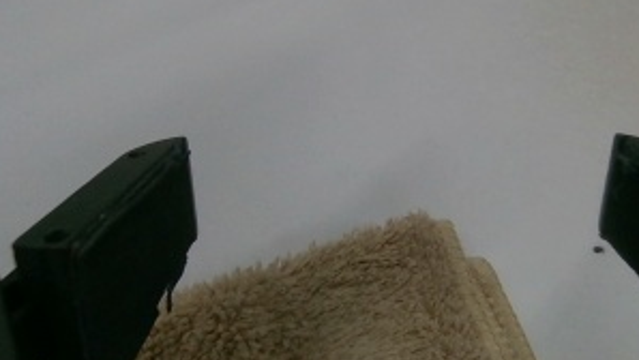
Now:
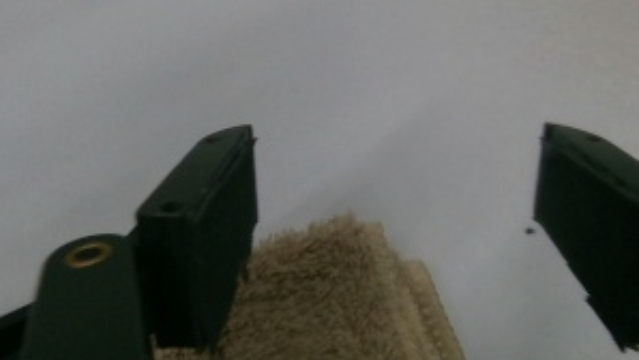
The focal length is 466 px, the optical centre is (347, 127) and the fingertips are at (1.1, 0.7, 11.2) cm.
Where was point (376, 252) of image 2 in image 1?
[449, 244]
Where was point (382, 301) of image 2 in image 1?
[457, 287]
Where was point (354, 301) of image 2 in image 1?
[431, 287]
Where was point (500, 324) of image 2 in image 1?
[564, 325]
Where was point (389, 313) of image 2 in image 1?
[463, 298]
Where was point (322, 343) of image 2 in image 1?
[404, 325]
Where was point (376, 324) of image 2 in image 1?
[452, 308]
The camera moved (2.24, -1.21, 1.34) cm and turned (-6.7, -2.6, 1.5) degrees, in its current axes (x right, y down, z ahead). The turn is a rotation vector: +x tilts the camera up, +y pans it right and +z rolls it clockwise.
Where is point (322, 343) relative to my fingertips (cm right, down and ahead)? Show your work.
Match in image 1: (404, 325)
Lens distortion: small
With the camera's turn undone = (404, 325) rotated by (6.7, 2.6, -1.5) degrees = (427, 263)
Parallax in x = 427 − 322 = 105 px
Pixels from centre = 427 − 347 = 80 px
Depth = (focal length × move right − pixels from centre × move ahead) / parallax = (466 × 2.24 − 80 × 1.34) / 105 = (1043.84 − 107.2) / 105 = 936.64 / 105 = 8.9 cm
Right of the camera = (x − centre x) × depth / focal length = (322 − 347) × 8.9 / 466 = -0.5 cm
Down from the camera = (y − centre y) × depth / focal length = (343 − 127) × 8.9 / 466 = 4.1 cm
From the fingertips = (right, down, depth) − fingertips = (-0.5, 4.1, 8.9) − (1.1, 0.7, 11.2) = (-1.6, 3.4, -2.3) cm
Would the fingertips close on that exact spot? no
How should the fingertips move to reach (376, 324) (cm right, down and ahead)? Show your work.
Match in image 1: (452, 308)
Lens distortion: small
With the camera's turn undone = (452, 308) rotated by (6.7, 2.6, -1.5) degrees = (474, 246)
Parallax in x = 474 − 376 = 98 px
Pixels from centre = 474 − 347 = 127 px
Depth = (focal length × move right − pixels from centre × move ahead) / parallax = (466 × 2.24 − 127 × 1.34) / 98 = (1043.84 − 170.18) / 98 = 873.66 / 98 = 8.9 cm
Right of the camera = (x − centre x) × depth / focal length = (376 − 347) × 8.9 / 466 = 0.6 cm
Down from the camera = (y − centre y) × depth / focal length = (324 − 127) × 8.9 / 466 = 3.8 cm
From the fingertips = (right, down, depth) − fingertips = (0.6, 3.8, 8.9) − (1.1, 0.7, 11.2) = (-0.5, 3.1, -2.3) cm
Would the fingertips close on that exact spot? no
